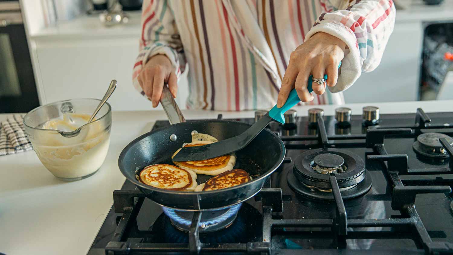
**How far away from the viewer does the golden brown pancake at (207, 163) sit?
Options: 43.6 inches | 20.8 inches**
43.6 inches

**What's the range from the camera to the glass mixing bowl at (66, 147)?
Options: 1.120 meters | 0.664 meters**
1.120 meters

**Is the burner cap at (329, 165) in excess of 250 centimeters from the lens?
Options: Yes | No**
No

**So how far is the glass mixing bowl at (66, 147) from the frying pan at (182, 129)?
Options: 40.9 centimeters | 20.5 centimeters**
20.5 centimeters

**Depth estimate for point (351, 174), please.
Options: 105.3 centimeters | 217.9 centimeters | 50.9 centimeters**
105.3 centimeters

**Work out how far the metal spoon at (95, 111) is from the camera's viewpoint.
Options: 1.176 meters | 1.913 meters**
1.176 meters

